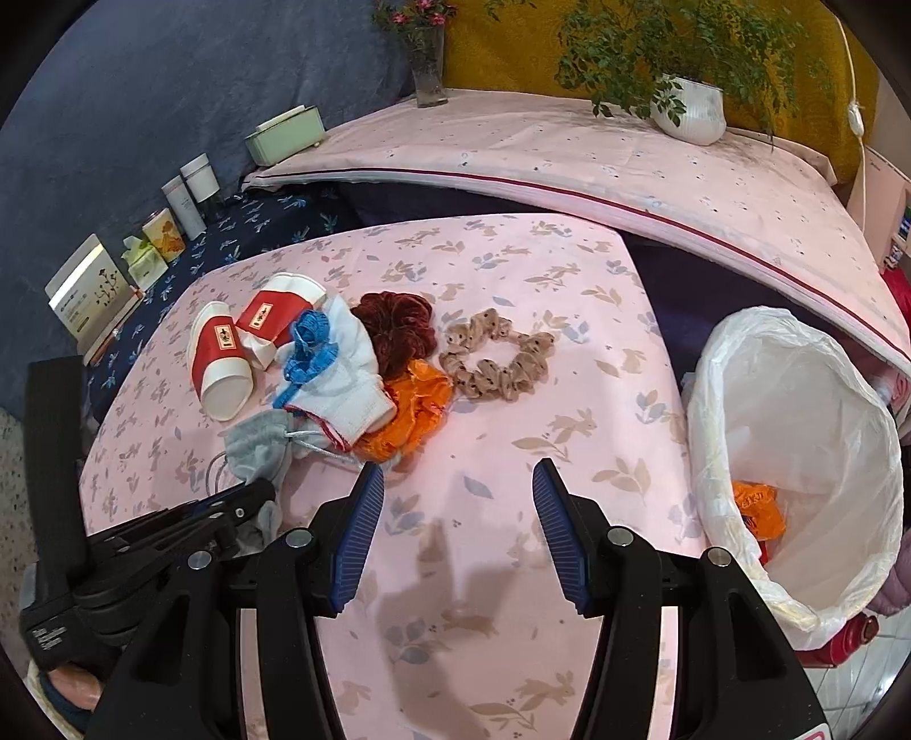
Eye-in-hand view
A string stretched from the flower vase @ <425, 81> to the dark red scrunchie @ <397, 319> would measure 101.5 centimetres.
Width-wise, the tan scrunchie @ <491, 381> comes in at 7.5 centimetres.
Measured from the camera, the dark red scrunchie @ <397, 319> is 25.4 centimetres away.
